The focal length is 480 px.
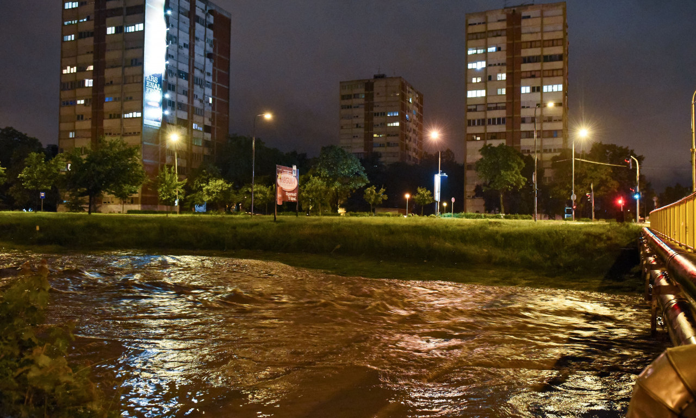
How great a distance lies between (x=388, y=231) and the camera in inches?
1179

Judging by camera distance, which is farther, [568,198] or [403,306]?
[568,198]

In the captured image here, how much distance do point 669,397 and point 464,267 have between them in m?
22.7

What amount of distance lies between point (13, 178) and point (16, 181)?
1.65 ft

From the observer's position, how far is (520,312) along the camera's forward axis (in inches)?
478

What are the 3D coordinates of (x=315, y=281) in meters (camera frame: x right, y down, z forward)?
(-1.14, 2.51, 16.77)

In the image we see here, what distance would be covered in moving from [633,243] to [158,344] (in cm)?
2610

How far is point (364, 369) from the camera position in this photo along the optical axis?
7.05 meters

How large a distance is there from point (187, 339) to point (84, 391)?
17.2 feet

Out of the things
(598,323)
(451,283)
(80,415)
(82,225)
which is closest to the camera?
(80,415)

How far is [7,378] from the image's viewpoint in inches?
123

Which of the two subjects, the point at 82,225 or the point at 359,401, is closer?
the point at 359,401

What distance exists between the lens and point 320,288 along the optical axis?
14.9 m

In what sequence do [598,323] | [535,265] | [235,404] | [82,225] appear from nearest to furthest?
[235,404], [598,323], [535,265], [82,225]

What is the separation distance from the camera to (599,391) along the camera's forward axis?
641 centimetres

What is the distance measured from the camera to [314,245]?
30.0 meters

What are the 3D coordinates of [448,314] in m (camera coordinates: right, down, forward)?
(2.42, 2.54, 11.64)

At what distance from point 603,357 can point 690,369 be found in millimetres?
6801

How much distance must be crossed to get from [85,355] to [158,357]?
1.07 metres

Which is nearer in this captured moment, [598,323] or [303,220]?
[598,323]

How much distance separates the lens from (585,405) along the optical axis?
585 cm

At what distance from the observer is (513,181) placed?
71938 mm

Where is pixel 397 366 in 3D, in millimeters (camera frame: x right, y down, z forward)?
(752, 2370, 7285)
